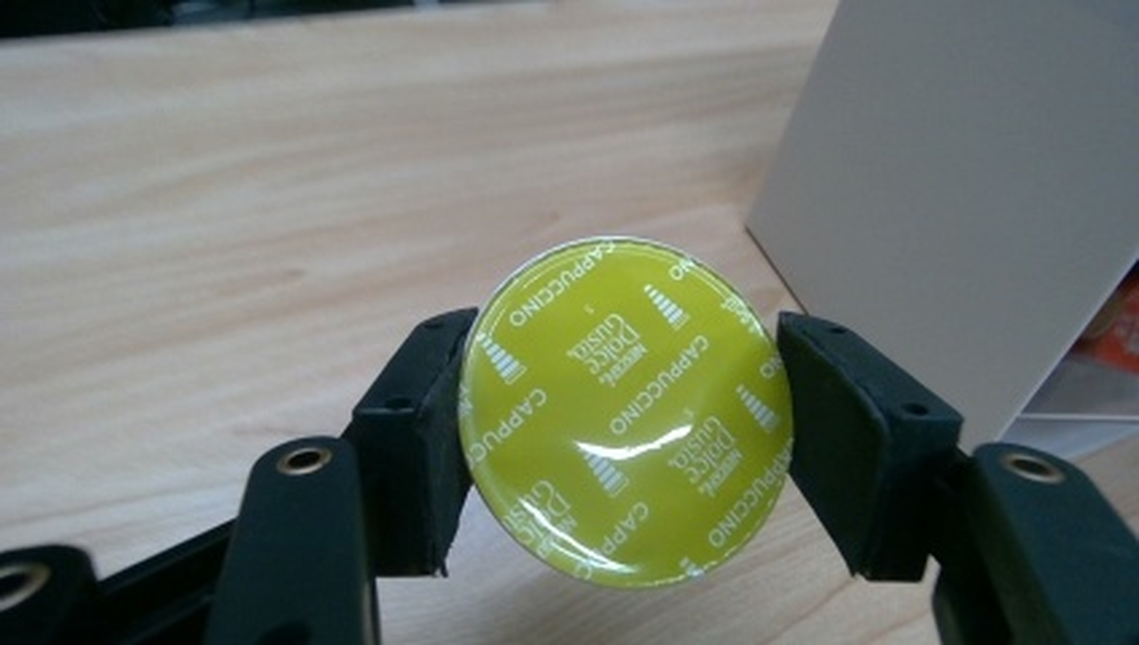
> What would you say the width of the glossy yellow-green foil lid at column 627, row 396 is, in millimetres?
45
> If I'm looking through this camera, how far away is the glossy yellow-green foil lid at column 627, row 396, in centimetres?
7.5
